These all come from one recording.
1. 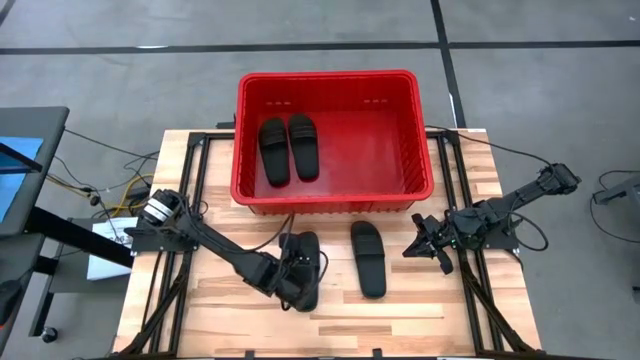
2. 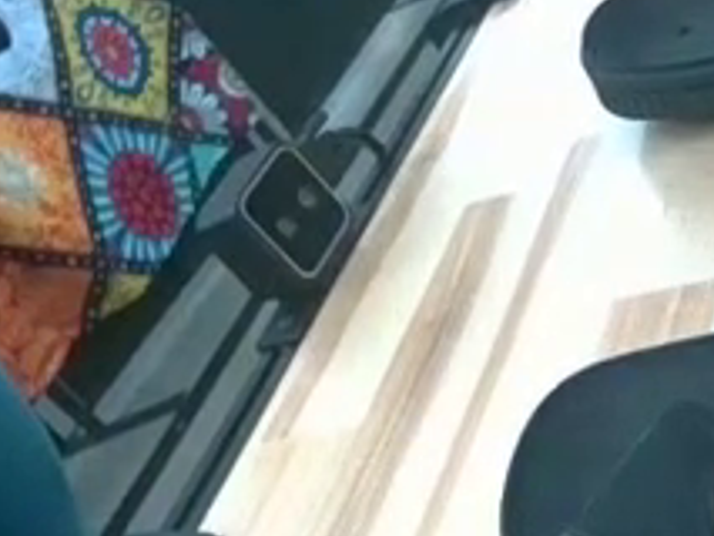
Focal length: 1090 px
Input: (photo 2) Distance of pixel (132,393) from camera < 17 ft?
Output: Yes
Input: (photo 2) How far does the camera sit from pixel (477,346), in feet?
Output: 1.2 ft
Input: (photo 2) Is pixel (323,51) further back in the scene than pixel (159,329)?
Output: Yes
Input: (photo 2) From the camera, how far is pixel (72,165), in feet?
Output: 7.8 ft
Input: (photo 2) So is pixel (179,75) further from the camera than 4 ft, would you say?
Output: Yes
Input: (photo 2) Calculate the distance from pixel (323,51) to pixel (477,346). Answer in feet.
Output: 9.1 ft
